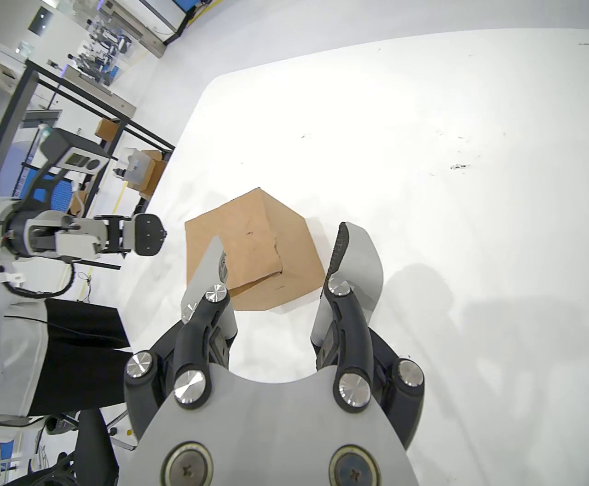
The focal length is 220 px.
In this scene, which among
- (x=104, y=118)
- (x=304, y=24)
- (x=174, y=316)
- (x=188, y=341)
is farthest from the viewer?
(x=304, y=24)

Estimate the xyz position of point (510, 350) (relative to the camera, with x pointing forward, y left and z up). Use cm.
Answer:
(12.8, -15.1, -7.7)

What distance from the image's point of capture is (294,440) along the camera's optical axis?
4.9cm

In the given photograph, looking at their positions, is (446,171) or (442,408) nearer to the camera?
(442,408)

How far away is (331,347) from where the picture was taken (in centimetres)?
7.3

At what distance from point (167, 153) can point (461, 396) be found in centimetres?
159.8

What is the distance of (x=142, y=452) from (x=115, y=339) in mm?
911

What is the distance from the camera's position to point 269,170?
0.319 m

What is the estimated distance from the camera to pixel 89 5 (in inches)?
126.99

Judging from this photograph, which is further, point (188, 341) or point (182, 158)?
point (182, 158)

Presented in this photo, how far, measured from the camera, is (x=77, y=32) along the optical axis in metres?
3.464

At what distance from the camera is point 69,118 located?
130.87 inches

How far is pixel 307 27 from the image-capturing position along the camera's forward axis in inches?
63.03

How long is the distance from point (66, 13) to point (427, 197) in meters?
6.138

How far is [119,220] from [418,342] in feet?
1.156

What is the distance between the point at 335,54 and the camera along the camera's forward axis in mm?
300

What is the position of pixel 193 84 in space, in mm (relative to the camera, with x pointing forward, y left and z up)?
(2585, 1044, 1766)

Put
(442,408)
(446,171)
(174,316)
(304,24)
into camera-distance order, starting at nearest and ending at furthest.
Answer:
(442,408)
(446,171)
(174,316)
(304,24)

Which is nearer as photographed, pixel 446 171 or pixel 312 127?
pixel 446 171

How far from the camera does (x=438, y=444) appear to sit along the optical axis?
0.136 metres

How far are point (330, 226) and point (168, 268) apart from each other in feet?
1.050

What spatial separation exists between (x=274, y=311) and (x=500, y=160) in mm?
249

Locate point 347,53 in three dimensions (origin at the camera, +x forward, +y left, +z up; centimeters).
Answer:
(28.7, -9.0, 24.4)
